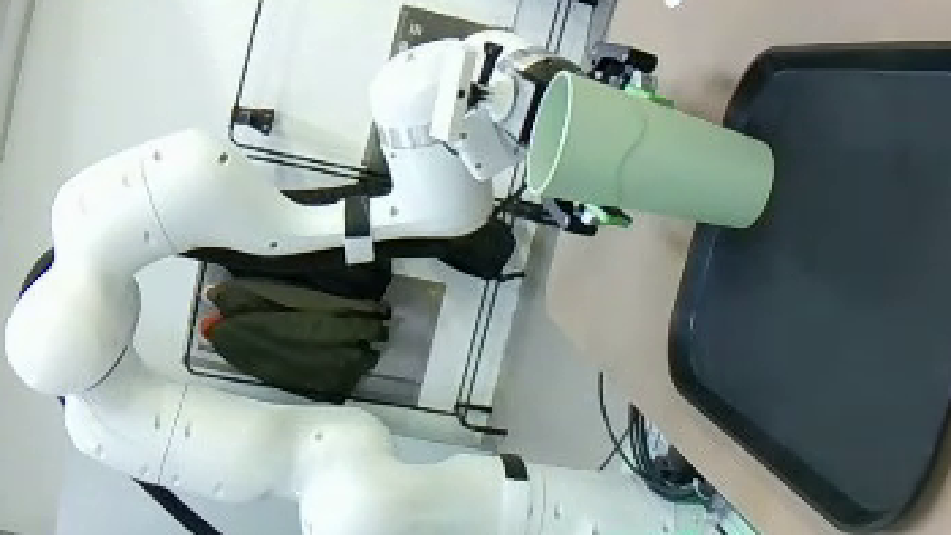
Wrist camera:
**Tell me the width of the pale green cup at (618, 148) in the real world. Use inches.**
about 2.8 inches

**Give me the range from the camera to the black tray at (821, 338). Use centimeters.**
about 57.7 centimeters

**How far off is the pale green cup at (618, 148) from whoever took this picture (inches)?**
about 24.6 inches

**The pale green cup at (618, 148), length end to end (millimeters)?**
about 168 millimeters

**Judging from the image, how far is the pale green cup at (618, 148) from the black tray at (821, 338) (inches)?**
about 7.0 inches

